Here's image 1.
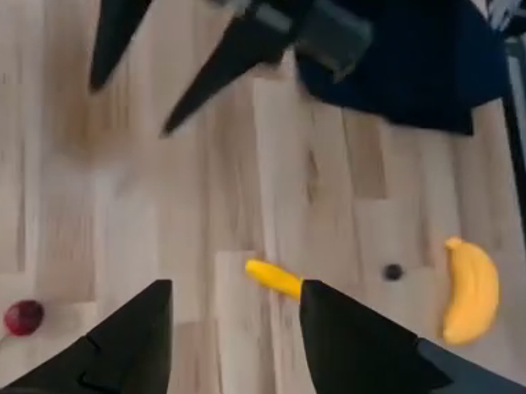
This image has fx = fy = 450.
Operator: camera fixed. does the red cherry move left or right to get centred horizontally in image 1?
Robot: right
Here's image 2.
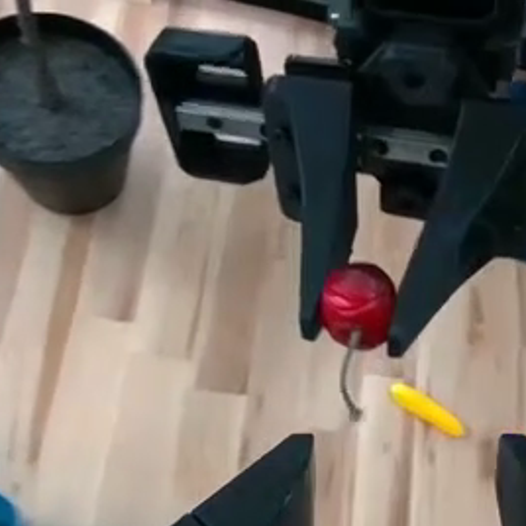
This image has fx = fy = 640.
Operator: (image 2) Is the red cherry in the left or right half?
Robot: right
